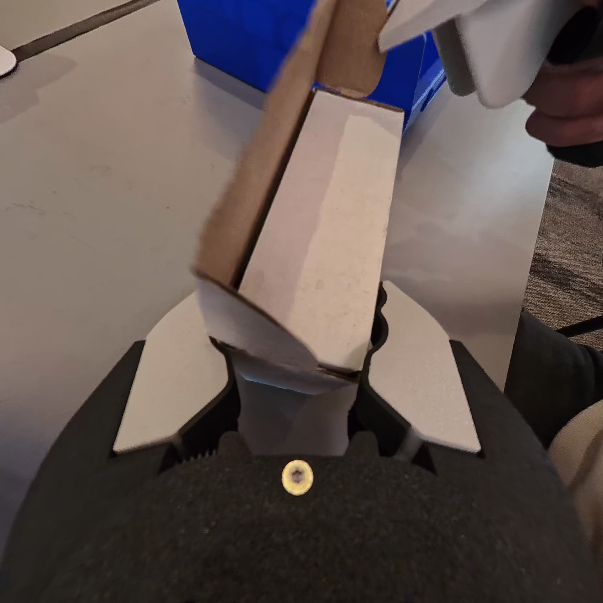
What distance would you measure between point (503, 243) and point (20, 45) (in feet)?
1.895

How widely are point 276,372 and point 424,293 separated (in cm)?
16.9

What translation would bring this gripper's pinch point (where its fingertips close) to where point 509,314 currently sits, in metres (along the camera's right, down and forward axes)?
(0.183, 0.022, 0.078)

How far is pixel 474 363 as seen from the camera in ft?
0.258

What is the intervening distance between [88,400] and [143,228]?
0.626 ft

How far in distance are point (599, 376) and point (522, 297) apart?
0.169 meters

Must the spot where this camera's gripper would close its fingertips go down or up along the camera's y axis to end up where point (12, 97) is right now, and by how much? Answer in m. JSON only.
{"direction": "up", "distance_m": 0.198}

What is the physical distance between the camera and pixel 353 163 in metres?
0.118

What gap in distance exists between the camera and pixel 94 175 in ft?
0.761

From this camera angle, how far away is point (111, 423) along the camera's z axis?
0.203ft

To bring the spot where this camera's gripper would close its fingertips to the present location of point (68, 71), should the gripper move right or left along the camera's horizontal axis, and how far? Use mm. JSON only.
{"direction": "left", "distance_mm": 259}

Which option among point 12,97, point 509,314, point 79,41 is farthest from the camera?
point 79,41

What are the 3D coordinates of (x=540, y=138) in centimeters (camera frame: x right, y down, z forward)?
(14.5, -9.9, 15.3)

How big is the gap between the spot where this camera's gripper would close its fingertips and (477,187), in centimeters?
26.8

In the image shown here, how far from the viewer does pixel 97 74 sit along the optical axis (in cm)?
28.6

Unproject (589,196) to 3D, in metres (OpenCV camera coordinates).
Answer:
(1.518, -0.555, 1.333)

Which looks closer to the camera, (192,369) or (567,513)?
(567,513)

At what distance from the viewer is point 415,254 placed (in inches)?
9.31

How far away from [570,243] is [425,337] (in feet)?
5.465

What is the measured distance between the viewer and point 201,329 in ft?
0.302

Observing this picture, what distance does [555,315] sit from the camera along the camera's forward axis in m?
1.026

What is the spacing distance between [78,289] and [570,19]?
308 millimetres

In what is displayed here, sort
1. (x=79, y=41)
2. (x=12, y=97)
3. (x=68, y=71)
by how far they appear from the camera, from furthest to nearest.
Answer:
(x=79, y=41) → (x=68, y=71) → (x=12, y=97)

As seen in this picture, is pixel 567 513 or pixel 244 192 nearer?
pixel 567 513

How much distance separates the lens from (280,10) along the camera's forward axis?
22.7 centimetres

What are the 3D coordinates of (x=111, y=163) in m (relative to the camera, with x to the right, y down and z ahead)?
(-0.180, -0.131, 0.240)

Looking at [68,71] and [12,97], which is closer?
[12,97]
